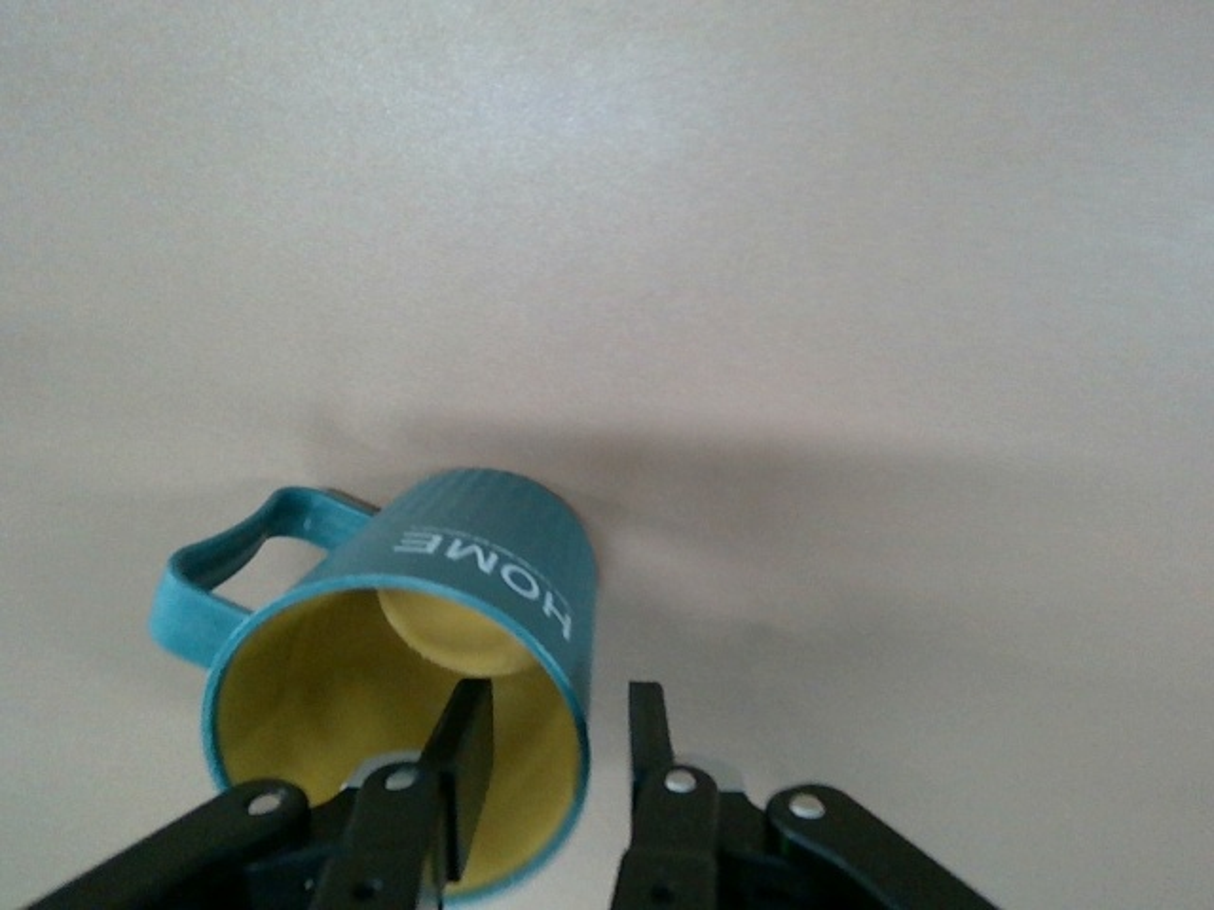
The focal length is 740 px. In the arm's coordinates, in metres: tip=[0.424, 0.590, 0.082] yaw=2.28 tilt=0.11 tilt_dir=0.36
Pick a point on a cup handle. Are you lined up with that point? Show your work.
Cup handle: at (192, 624)
Going straight down, the gripper lands at: (563, 725)
Error right in the image ~ -0.085 m
Error up in the image ~ 0.021 m
Image right, in the arm's axes = (cos(yaw), sin(yaw)) = (cos(2.28), sin(2.28)) = (-0.651, 0.759)
Image up, in the arm's axes = (-sin(yaw), cos(yaw)) = (-0.759, -0.651)
Move = error right * image right + error up * image up = -0.085 * (-0.651, 0.759) + 0.021 * (-0.759, -0.651) = (0.039, -0.078) m
New position = tip + move = (0.424, 0.590) + (0.039, -0.078) = (0.463, 0.512) m
Length of the move = sqrt(0.039**2 + (-0.078)**2) = 0.087 m
Lined up (within 0.02 m)? 0.087 >= 0.02, so no
